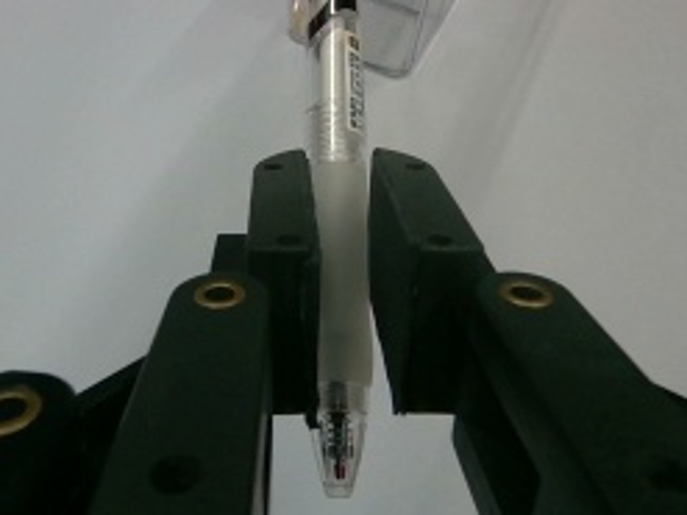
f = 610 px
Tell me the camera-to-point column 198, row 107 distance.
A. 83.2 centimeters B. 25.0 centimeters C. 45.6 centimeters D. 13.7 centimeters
B
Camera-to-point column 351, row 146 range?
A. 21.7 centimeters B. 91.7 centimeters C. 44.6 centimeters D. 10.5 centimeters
D
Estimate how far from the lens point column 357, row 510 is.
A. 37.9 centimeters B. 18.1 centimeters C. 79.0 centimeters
B
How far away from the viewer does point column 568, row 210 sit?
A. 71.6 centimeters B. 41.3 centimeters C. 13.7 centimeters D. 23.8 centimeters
D
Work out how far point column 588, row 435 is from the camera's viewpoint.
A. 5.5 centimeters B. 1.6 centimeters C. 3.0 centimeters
A
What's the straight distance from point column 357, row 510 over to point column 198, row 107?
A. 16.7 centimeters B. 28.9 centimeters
A
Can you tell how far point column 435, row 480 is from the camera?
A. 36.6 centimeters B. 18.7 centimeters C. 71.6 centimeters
B
